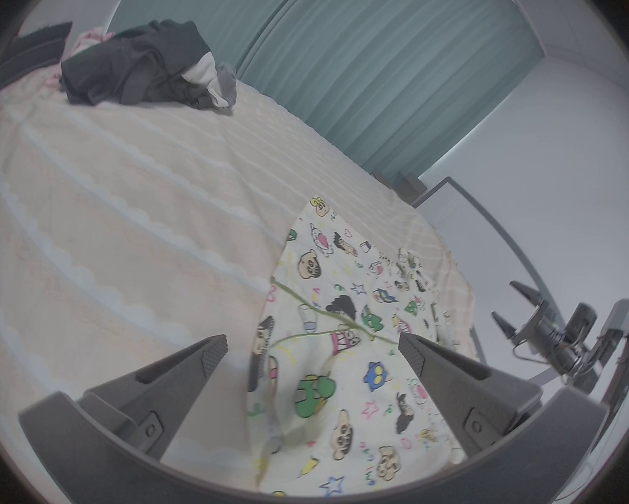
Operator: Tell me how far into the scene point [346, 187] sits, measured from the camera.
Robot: 62.0 centimeters
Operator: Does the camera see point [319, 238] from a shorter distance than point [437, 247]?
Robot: yep
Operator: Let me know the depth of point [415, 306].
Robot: 38.8 centimeters
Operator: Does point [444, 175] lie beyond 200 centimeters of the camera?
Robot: nope
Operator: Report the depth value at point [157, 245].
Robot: 13.4 centimeters
